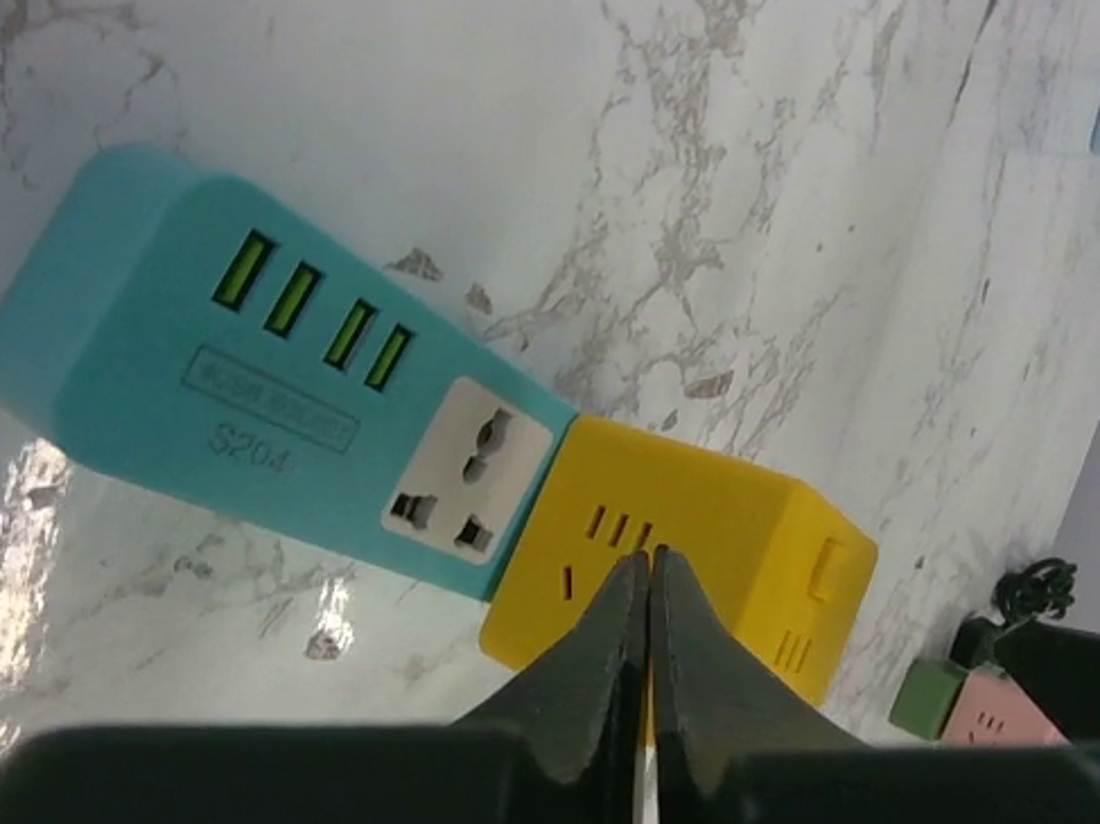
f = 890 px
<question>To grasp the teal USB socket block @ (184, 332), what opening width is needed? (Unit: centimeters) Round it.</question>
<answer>Around 5 centimeters across.</answer>
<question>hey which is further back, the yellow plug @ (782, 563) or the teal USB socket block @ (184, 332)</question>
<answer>The yellow plug is the more distant one.</answer>
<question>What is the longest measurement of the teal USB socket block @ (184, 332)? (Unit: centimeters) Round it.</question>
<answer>Somewhere around 10 centimeters.</answer>
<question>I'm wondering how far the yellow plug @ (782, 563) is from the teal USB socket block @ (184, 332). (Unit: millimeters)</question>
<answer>roughly 111 millimeters</answer>
